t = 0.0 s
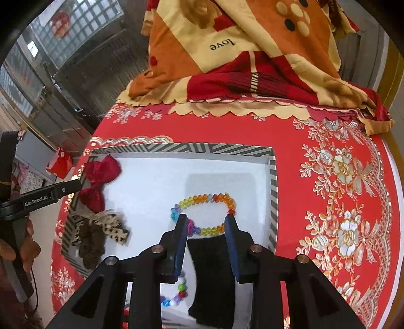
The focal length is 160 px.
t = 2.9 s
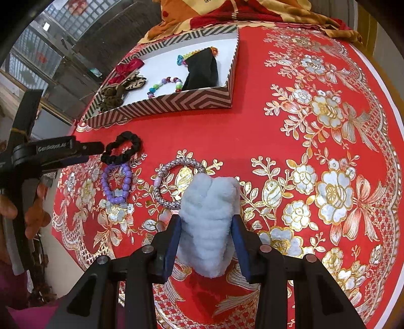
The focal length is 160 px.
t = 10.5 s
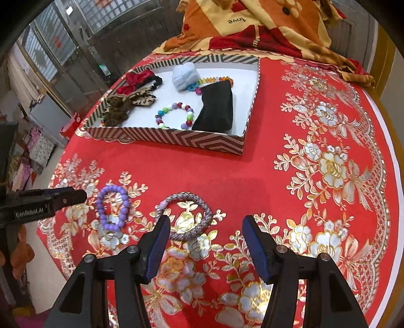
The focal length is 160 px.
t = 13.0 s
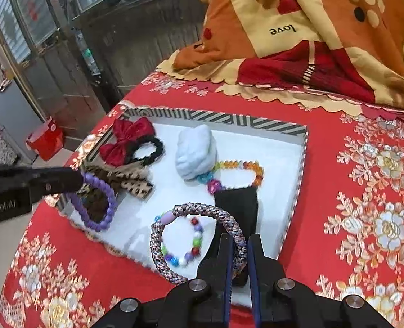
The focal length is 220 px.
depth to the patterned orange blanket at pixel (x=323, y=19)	33.1 cm
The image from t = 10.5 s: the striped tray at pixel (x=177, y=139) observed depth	19.1 cm
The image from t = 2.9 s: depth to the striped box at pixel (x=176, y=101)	17.8 cm
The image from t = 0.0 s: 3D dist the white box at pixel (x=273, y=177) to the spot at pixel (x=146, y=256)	14.9 cm
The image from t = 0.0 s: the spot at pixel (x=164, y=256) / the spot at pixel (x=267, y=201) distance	14.6 cm
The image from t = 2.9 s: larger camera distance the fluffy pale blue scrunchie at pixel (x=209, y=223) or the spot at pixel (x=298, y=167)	the spot at pixel (x=298, y=167)
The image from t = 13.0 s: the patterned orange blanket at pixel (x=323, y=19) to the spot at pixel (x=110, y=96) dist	122.2 cm
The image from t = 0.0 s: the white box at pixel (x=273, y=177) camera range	16.3 cm
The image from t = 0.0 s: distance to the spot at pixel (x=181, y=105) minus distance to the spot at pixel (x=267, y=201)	11.6 cm
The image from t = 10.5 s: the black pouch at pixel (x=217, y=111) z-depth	17.4 cm
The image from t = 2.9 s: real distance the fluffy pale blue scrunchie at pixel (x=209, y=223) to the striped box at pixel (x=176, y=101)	15.2 cm
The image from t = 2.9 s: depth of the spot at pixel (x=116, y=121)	24.7 cm
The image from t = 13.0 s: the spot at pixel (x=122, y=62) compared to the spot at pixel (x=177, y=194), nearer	the spot at pixel (x=177, y=194)
